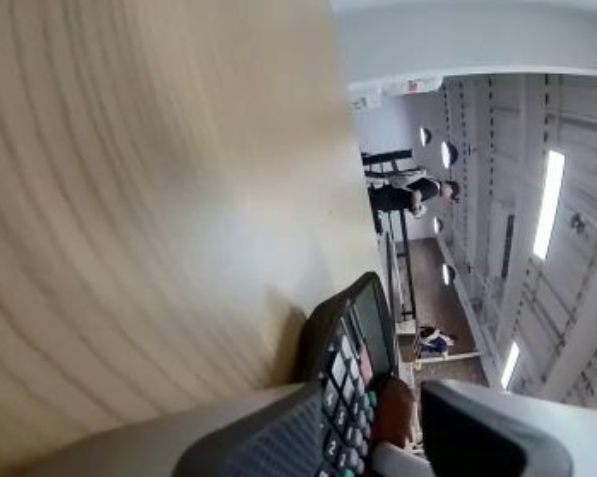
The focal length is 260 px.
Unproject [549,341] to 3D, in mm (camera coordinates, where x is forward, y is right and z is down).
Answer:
(2321, 3443, 1444)

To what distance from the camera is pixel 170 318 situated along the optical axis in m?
0.072

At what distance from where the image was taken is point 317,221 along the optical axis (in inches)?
8.41

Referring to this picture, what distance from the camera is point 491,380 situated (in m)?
3.176

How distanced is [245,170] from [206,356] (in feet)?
0.268

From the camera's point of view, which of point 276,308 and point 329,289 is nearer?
point 276,308

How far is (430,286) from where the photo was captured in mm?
4408

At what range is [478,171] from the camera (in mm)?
3795

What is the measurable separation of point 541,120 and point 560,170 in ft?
4.300

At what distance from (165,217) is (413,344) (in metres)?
1.330

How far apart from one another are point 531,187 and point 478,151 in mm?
1479

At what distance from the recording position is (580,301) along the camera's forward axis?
1.729 meters

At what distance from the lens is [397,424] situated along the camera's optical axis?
0.165 m

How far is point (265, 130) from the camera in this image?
147 millimetres

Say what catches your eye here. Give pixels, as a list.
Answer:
- calculator (349, 370)

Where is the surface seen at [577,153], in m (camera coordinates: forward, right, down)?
(1.644, 2.831, -1.008)

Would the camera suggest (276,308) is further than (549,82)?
No

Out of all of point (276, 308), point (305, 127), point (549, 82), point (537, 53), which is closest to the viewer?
point (276, 308)
